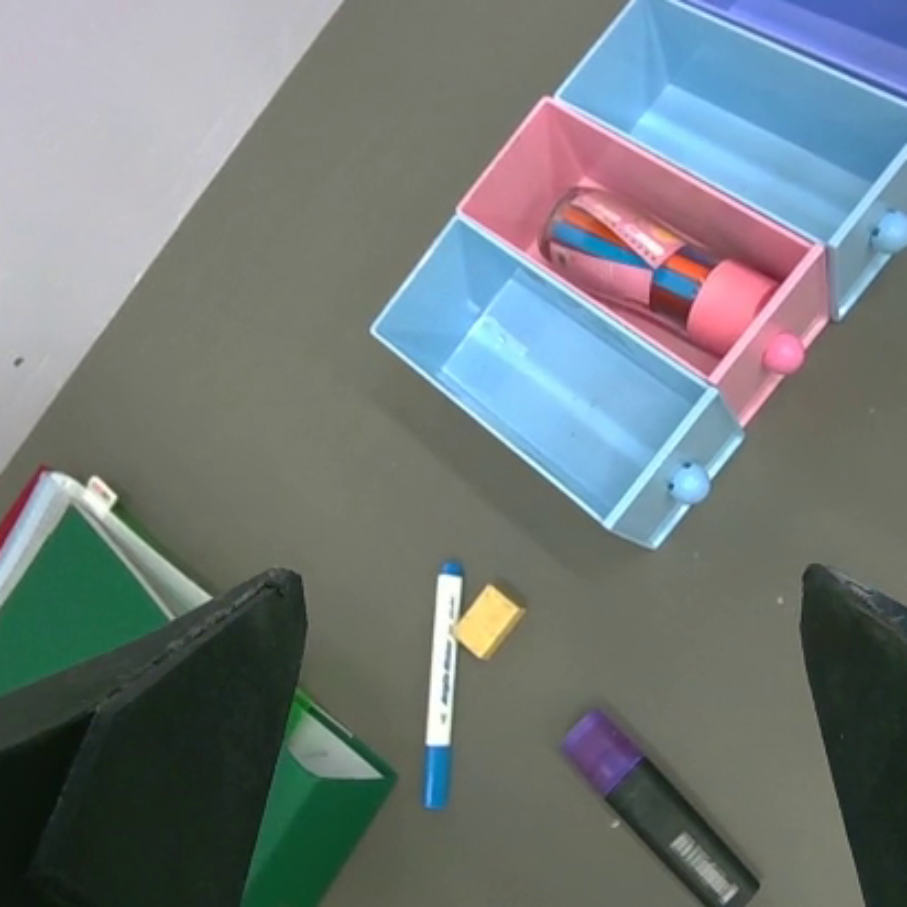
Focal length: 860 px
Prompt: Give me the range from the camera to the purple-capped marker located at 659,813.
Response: Around 38.3 cm.

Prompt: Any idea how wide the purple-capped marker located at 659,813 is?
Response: 2.6 cm wide.

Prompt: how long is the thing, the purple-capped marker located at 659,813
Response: Roughly 10.6 cm.

